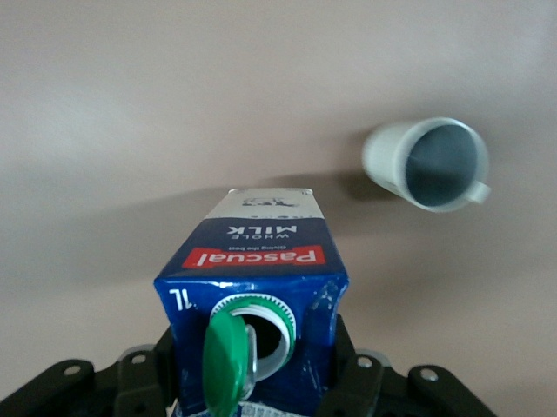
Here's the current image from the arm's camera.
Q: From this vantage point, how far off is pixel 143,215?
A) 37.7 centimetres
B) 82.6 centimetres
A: A)
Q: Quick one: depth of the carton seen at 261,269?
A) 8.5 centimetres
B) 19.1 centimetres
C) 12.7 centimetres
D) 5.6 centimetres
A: C)
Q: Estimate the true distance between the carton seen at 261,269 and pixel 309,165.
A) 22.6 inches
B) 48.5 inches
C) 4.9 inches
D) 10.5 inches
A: D)
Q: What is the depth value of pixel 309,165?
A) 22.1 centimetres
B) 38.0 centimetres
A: B)
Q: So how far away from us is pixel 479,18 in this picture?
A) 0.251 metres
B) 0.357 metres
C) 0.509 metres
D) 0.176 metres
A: B)
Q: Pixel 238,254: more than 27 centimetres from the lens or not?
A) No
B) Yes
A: A)
